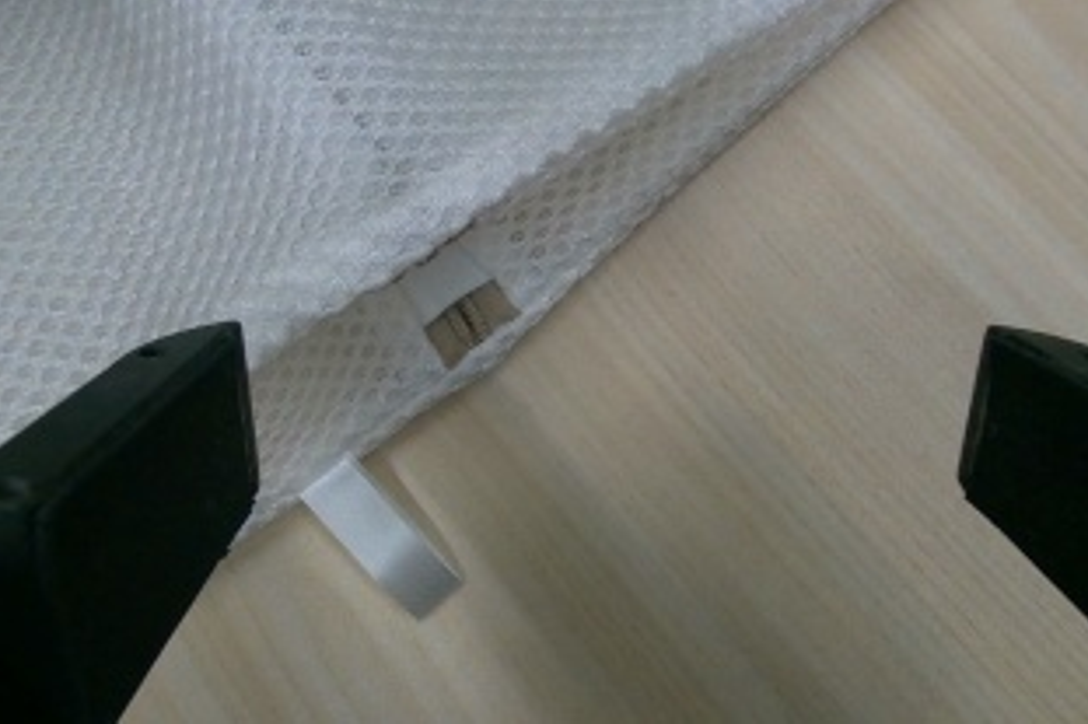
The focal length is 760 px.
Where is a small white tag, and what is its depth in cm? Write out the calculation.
Pixel: (365, 519)
Opposite edges: (325, 477), (440, 600)
Span in the image = √((440 - 325)² + (600 - 477)²) = 168 px
Physical span ≈ 2.9 cm
Depth = focal length × physical span / span in the image = 760 × 2.9 / 168 = 13.1 cm
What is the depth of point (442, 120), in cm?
12.9
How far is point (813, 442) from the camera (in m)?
0.134
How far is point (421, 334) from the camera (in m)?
0.131
